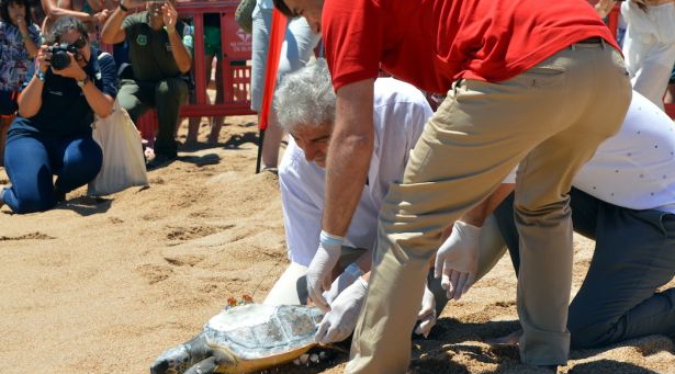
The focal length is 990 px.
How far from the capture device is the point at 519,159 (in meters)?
2.38

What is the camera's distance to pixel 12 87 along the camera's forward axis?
22.7 ft

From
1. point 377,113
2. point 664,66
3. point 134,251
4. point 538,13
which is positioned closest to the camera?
point 538,13

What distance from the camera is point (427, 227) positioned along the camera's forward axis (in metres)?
2.35

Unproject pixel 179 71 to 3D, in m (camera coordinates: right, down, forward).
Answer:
(-1.10, -0.81, 6.94)

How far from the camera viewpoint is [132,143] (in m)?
5.90

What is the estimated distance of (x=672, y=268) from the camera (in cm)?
298

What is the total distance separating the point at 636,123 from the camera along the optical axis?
2916 mm

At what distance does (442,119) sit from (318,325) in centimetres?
83

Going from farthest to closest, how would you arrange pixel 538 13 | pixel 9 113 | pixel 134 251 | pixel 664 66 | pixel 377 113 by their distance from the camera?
pixel 9 113, pixel 664 66, pixel 134 251, pixel 377 113, pixel 538 13

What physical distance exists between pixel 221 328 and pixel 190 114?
4874 millimetres

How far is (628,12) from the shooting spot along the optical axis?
5.97 metres

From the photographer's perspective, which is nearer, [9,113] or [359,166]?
[359,166]

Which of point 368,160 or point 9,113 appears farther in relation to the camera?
point 9,113

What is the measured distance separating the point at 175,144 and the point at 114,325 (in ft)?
11.3

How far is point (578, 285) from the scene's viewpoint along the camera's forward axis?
369cm

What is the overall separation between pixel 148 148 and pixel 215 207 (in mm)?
1817

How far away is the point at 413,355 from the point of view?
295cm

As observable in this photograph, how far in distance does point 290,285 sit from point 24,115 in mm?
3227

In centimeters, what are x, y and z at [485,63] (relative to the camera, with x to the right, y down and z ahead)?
(34, -29, 228)

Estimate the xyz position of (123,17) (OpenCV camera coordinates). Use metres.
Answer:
(-1.43, -1.13, 6.64)

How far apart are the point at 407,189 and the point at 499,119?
0.28 metres

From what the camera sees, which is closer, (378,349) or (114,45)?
(378,349)
